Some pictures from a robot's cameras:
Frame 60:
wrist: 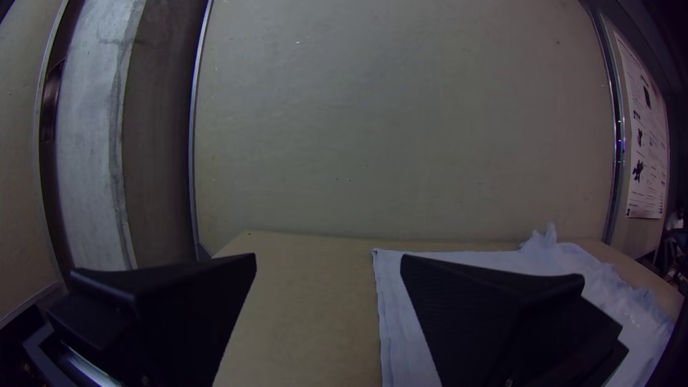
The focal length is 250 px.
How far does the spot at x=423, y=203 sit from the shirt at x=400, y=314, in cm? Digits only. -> 34.5
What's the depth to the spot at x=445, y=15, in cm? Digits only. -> 46.3
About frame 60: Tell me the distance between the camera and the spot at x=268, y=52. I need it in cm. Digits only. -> 52.0
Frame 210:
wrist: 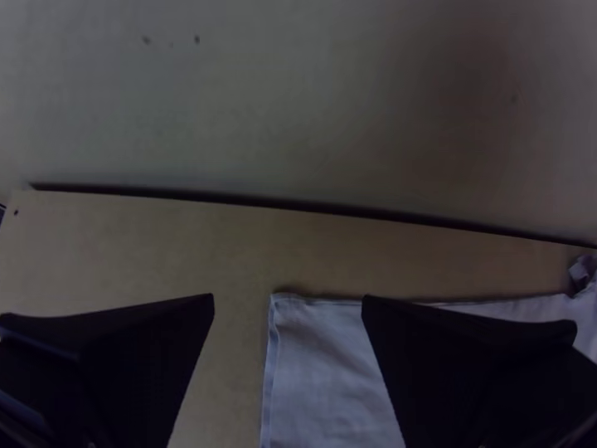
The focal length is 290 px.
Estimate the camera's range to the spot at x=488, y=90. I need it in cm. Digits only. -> 13.6
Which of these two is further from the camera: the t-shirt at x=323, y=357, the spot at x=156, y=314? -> t-shirt at x=323, y=357
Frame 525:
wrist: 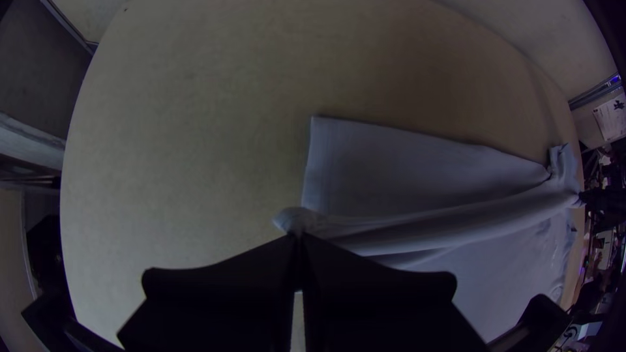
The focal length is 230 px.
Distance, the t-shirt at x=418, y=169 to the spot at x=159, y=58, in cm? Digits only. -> 28.6
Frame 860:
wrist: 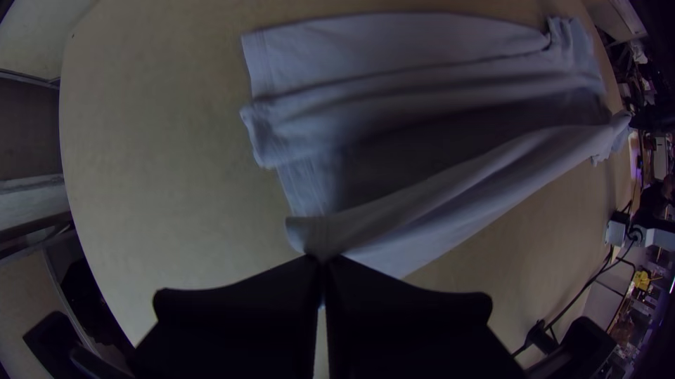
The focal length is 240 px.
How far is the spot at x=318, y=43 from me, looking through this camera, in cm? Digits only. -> 18.3
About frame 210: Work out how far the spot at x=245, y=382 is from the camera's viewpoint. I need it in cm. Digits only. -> 18.2
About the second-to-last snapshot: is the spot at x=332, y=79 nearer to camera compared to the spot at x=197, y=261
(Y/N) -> N.
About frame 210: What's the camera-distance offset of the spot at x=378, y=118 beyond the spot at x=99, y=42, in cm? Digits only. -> 6.3
